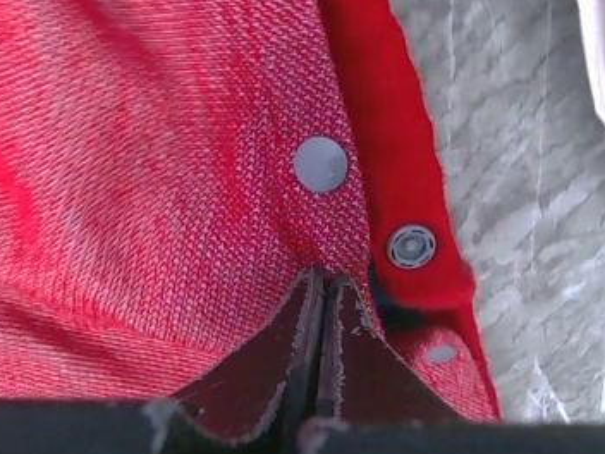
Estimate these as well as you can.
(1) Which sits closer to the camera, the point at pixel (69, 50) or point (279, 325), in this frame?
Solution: Of the point at pixel (69, 50) and point (279, 325), the lower depth value goes to point (279, 325).
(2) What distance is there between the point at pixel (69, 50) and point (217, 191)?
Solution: The vector from the point at pixel (69, 50) to point (217, 191) has a length of 48 millimeters.
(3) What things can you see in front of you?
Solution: Red fabric with snap fasteners, dark gripper fingers, part of a white object
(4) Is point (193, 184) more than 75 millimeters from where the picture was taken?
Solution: Yes.
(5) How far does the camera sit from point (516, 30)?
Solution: The camera is separated from point (516, 30) by 213 millimeters.
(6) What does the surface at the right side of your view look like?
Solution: It is a mottled grey surface with lighter, whitish streaks.
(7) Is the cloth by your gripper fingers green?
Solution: No, the cloth is red, with a pinkish look in places.
